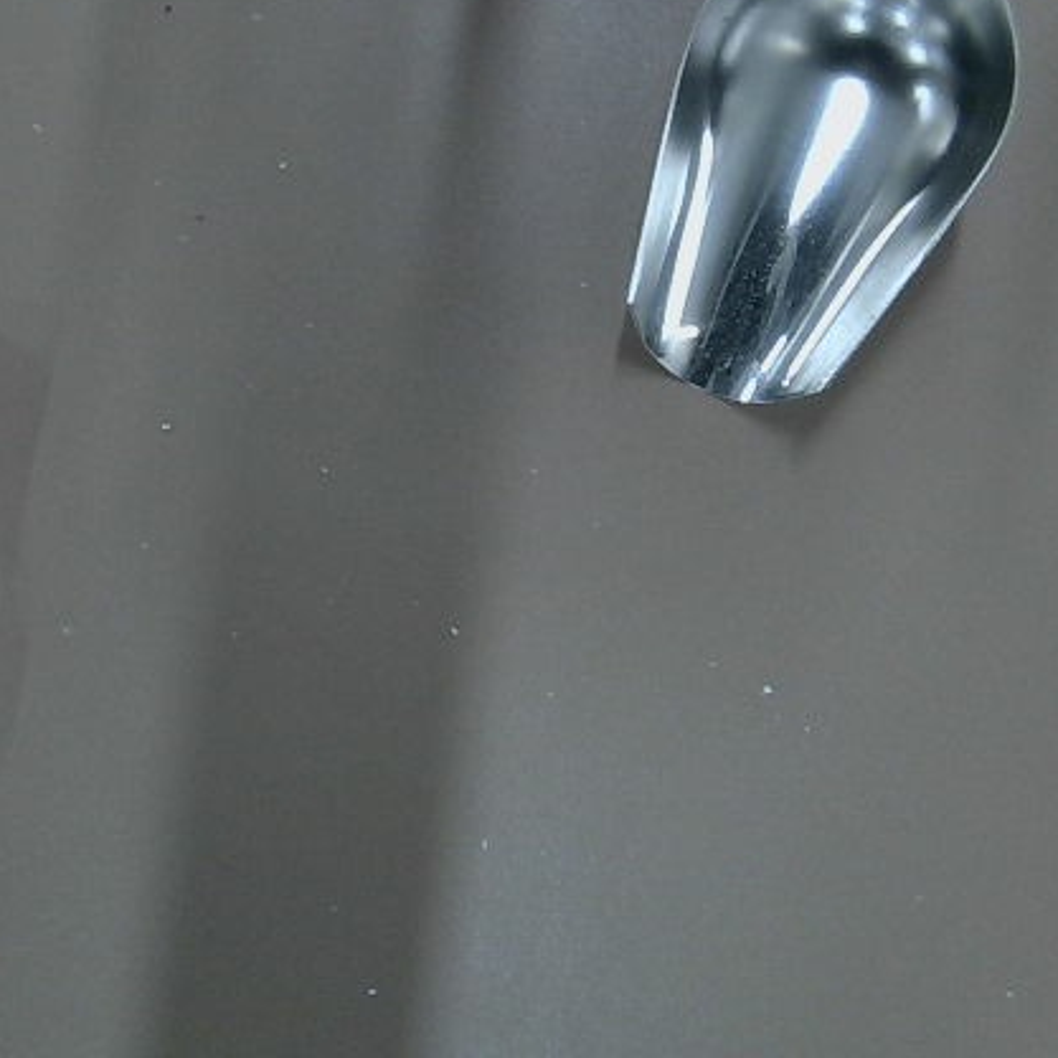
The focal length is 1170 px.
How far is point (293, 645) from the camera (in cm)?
38.5
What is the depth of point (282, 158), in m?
0.394
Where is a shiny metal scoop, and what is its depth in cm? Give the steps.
Location: (843, 92)
Opposite edges: (683, 62), (989, 164)
Size in pixels = √((989 - 683)² + (164 - 62)²) = 323 px
Actual size ≈ 9.6 cm
Distance from the camera = focal length · actual size / size in pixels = 1170 · 9.6 / 323 = 34.8 cm
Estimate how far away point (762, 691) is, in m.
0.376
